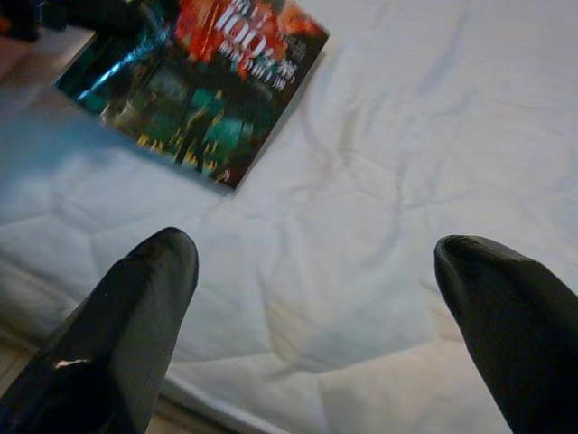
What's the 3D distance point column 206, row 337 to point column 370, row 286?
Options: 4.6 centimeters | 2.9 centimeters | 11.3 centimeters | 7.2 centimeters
11.3 centimeters
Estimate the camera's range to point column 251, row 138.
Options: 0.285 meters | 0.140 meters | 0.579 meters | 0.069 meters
0.285 meters
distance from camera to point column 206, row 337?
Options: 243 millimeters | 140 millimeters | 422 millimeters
243 millimeters
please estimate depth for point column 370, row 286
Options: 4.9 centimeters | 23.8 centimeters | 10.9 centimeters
23.8 centimeters
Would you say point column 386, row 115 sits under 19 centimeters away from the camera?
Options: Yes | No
No
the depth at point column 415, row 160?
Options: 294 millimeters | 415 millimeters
294 millimeters
